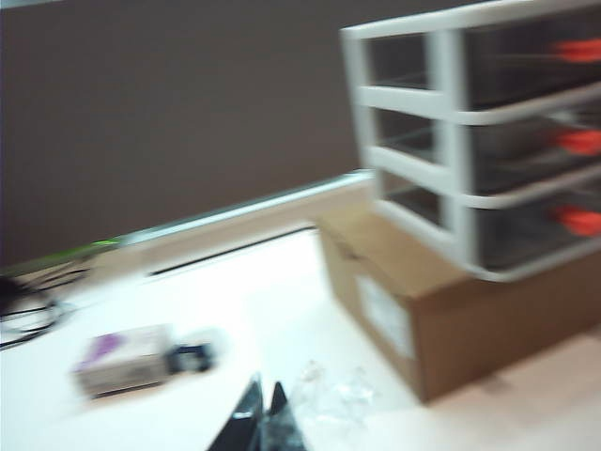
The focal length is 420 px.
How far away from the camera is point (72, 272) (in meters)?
0.61

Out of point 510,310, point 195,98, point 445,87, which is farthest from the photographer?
point 195,98

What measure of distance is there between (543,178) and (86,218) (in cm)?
60.2

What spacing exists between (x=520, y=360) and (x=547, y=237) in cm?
10.2

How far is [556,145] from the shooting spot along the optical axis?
26.2 centimetres

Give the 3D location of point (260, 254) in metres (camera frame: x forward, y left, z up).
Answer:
(0.564, 0.064, -0.036)

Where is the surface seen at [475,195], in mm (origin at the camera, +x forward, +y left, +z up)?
(258, -101, 19)

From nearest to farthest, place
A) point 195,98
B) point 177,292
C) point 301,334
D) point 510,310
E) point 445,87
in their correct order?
point 445,87 → point 510,310 → point 301,334 → point 177,292 → point 195,98

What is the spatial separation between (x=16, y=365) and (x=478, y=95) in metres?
0.48

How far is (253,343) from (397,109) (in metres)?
0.24

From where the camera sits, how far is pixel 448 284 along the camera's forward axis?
0.27 metres

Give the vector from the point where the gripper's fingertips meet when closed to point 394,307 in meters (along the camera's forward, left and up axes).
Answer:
(0.195, -0.068, -0.017)

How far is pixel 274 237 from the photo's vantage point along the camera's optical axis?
0.61 metres

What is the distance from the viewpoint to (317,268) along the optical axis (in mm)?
504

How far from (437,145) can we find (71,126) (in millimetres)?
506

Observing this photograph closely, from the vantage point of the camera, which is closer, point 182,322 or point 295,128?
point 182,322

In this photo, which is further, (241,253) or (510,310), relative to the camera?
(241,253)

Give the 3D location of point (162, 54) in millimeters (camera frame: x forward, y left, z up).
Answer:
(581, 197, 234)

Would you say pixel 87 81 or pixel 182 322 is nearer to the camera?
pixel 182 322

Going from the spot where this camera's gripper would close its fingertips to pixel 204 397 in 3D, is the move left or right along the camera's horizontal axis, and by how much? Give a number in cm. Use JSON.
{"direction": "left", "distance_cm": 7.5}

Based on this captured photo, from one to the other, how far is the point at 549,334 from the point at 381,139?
198 millimetres

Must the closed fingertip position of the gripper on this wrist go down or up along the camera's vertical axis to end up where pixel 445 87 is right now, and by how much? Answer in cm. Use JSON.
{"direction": "up", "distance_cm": 11.8}

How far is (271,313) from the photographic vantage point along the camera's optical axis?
436mm

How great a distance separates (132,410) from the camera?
34.7 cm

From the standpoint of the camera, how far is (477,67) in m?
0.23

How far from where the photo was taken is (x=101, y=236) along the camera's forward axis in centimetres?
65.2

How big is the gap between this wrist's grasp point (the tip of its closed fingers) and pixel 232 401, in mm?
267
